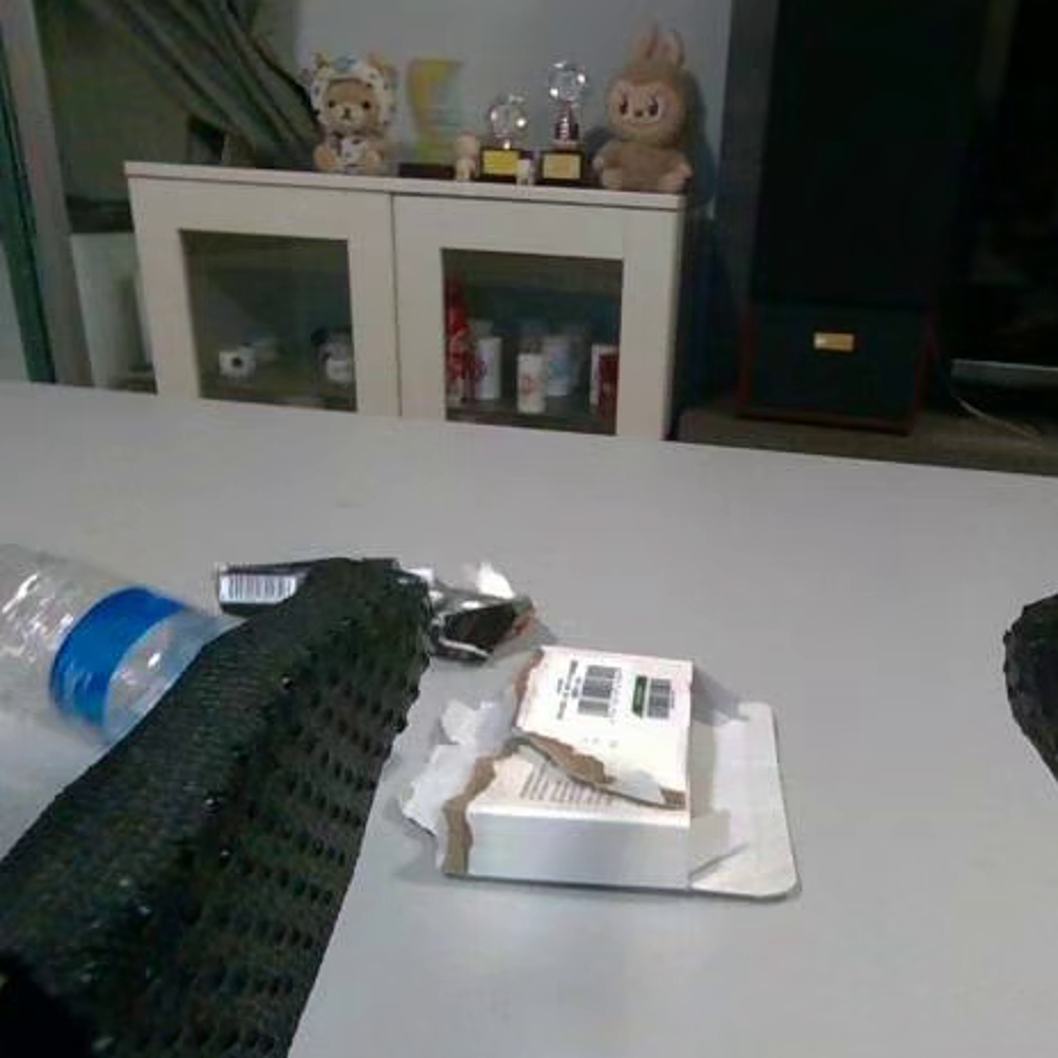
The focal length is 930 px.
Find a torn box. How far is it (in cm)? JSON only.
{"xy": [544, 789], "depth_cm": 26.7}
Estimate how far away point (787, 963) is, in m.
0.235
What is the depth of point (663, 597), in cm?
43.6
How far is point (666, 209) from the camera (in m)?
1.066
